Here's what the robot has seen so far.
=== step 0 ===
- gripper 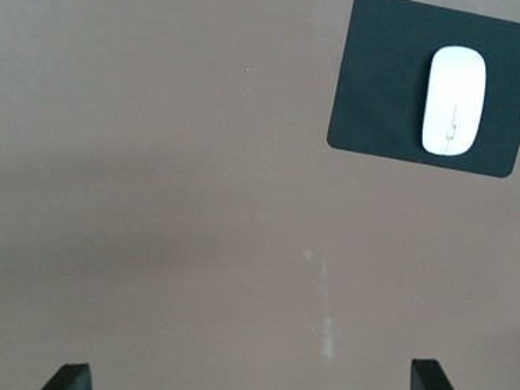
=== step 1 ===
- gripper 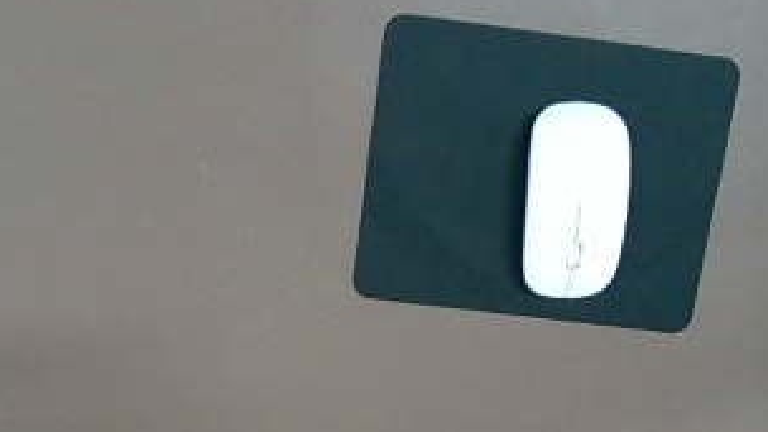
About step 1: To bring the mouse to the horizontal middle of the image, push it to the left.
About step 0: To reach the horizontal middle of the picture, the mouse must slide left.
